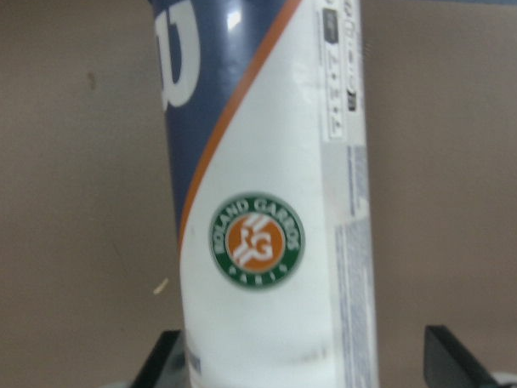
Q1. In this image, how far are the gripper's fingertips from the can? Roughly is fine. Write numbers in words.
A1. Eleven centimetres.

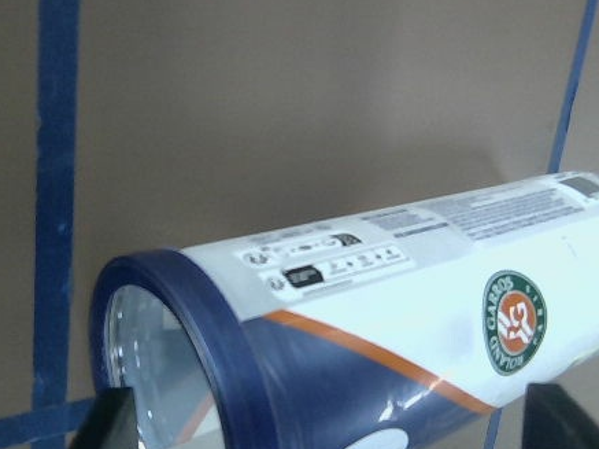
Q2. In this image, how far are the gripper's fingertips from the can? Roughly is fine. Write numbers in words.
A2. Three centimetres.

